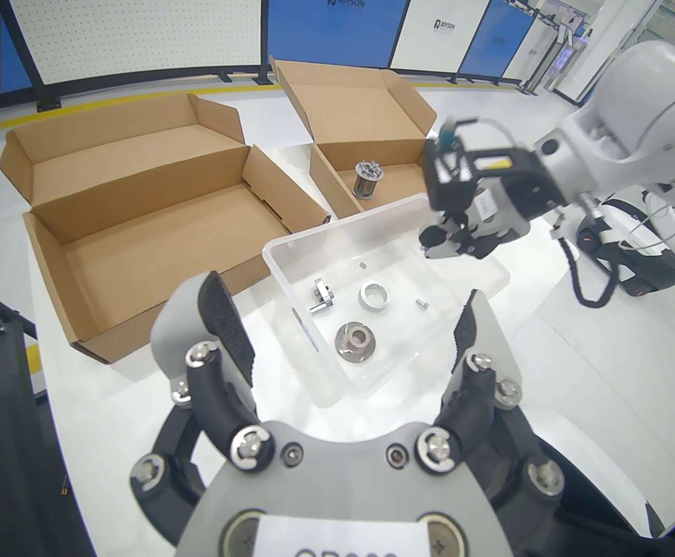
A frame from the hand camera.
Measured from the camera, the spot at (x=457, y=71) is 3.14 meters away.
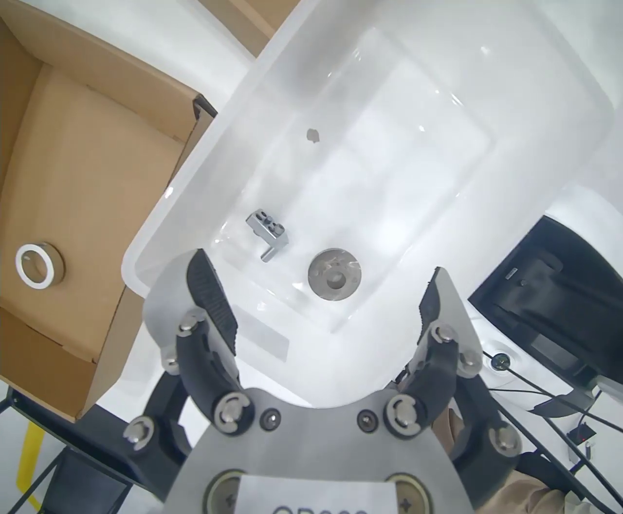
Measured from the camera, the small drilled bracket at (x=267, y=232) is 0.22 meters away.
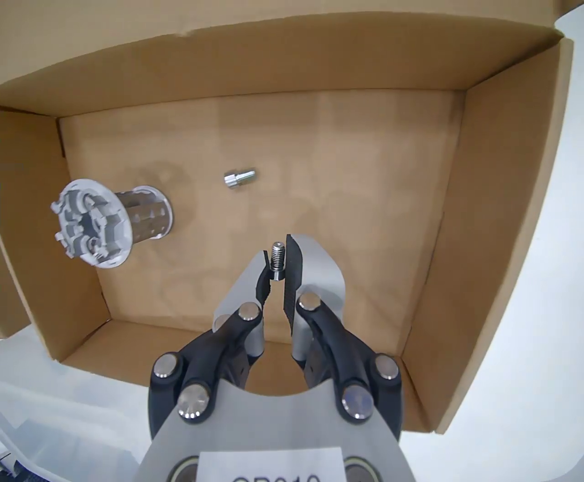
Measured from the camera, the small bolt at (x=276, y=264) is 0.11 meters away.
